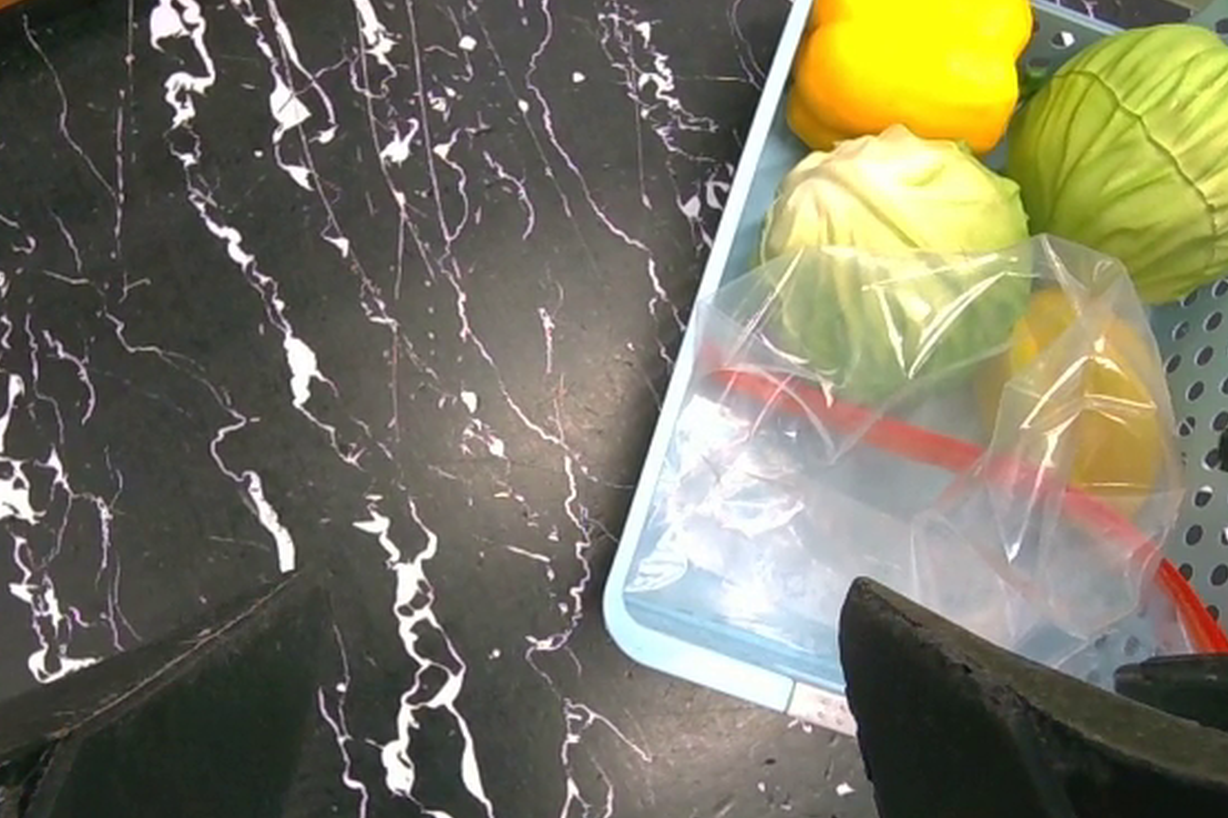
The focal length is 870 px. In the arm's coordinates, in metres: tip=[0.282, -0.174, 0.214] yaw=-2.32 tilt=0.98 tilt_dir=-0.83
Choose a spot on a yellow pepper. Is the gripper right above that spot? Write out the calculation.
Yellow pepper: pixel (912, 52)
Going straight down, the gripper lands at: (534, 574)
Error right in the image: about 0.132 m
Error up in the image: about 0.187 m
Image right, in the arm's axes = (cos(yaw), sin(yaw)) = (cos(-2.32), sin(-2.32)) = (-0.681, -0.732)
Image up, in the arm's axes = (-sin(yaw), cos(yaw)) = (0.732, -0.681)
Move = error right * image right + error up * image up = 0.132 * (-0.681, -0.732) + 0.187 * (0.732, -0.681) = (0.047, -0.224) m
Target = tip + move = (0.282, -0.174) + (0.047, -0.224) = (0.329, -0.398) m
Length of the move = sqrt(0.047^2 + (-0.224)^2) = 0.229 m
Lined up (within 0.02 m)? 0.229 >= 0.02, so no
